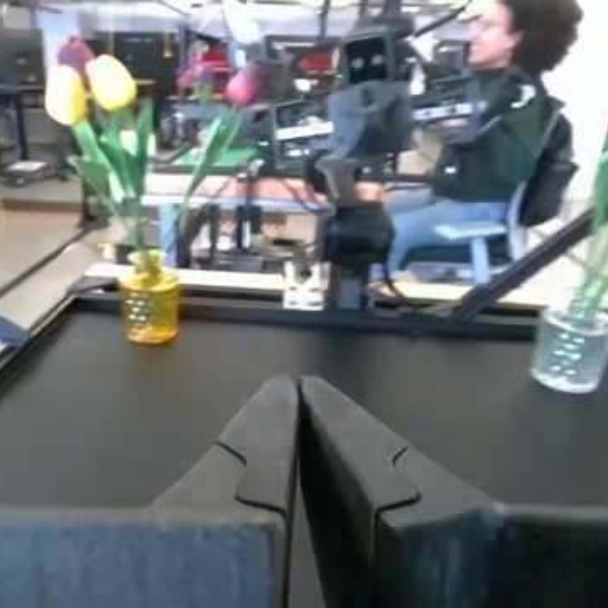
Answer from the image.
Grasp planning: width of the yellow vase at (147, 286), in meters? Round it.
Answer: The width across the yellow vase at (147, 286) works out to 0.06 meters.
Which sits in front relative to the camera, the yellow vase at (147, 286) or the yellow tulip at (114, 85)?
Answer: Of the yellow vase at (147, 286) and the yellow tulip at (114, 85), the shallower in depth is the yellow tulip.
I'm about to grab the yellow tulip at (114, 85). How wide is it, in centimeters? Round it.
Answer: The width across the yellow tulip at (114, 85) works out to 4 centimeters.
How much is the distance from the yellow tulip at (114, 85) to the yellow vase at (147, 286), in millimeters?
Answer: distance from the yellow tulip at (114, 85) to the yellow vase at (147, 286) is roughly 224 millimeters
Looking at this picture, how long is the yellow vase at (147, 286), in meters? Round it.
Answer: The longest visible dimension of the yellow vase at (147, 286) is 0.11 meters.
